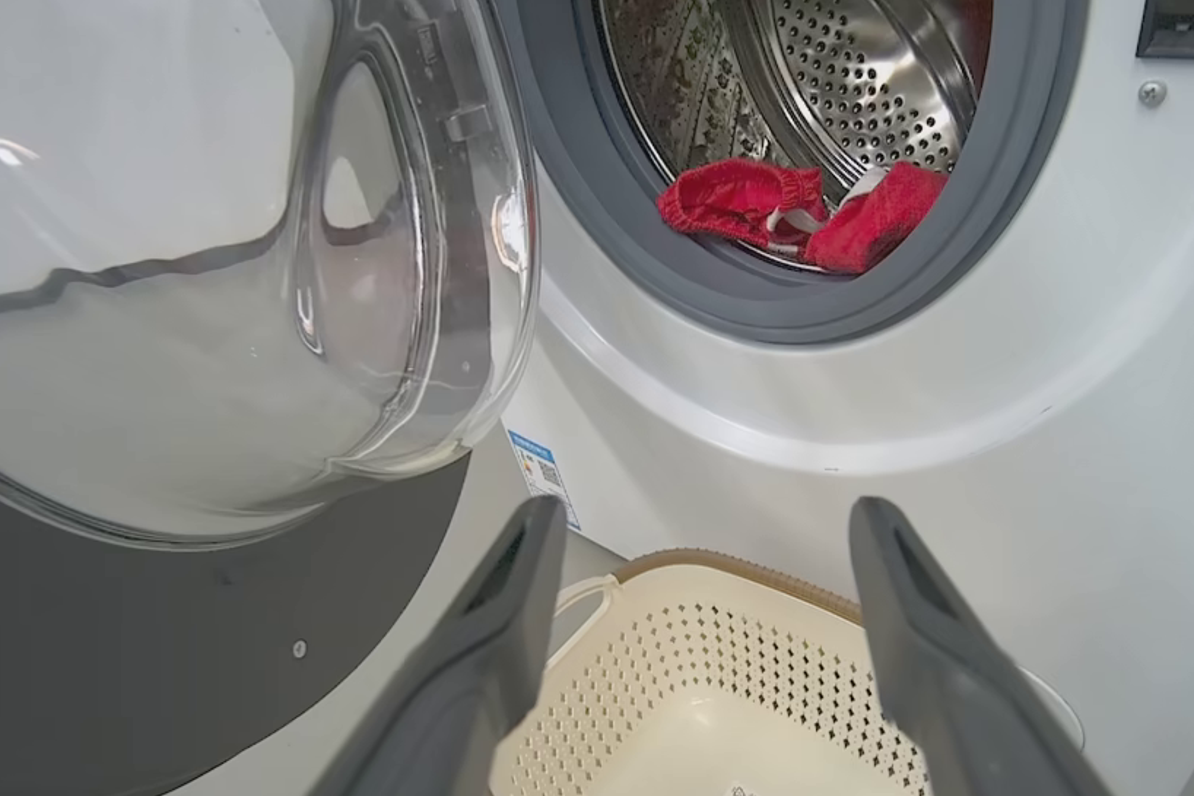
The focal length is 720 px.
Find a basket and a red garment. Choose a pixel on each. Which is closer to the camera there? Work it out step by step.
Basket: pixel (707, 776), depth: about 51.5 cm
Red garment: pixel (882, 213), depth: about 41.4 cm
Compare the depths: 41.4 < 51.5
Answer: red garment
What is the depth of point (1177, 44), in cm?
23.5
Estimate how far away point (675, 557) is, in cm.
52.6
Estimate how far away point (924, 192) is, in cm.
40.5
